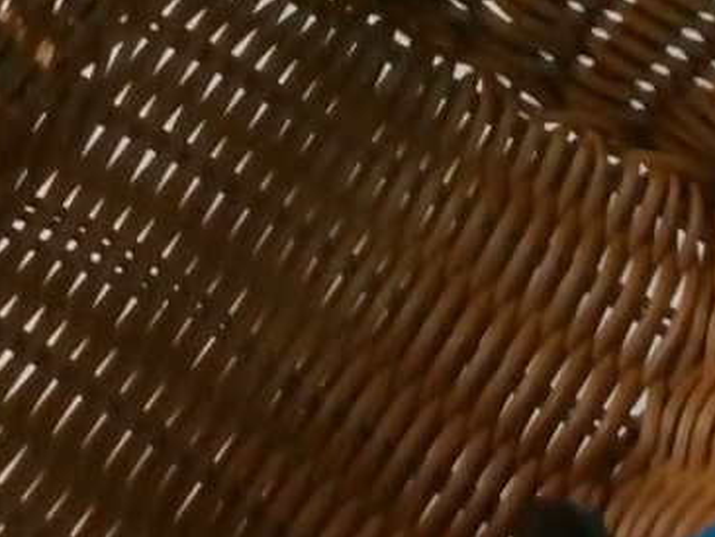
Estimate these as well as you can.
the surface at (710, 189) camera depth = 284 mm
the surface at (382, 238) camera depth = 286 mm
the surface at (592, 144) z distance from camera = 294 mm
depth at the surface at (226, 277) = 280 mm
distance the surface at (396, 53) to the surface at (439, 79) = 13 mm
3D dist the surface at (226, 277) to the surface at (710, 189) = 116 mm
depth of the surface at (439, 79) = 301 mm
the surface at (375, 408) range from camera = 272 mm
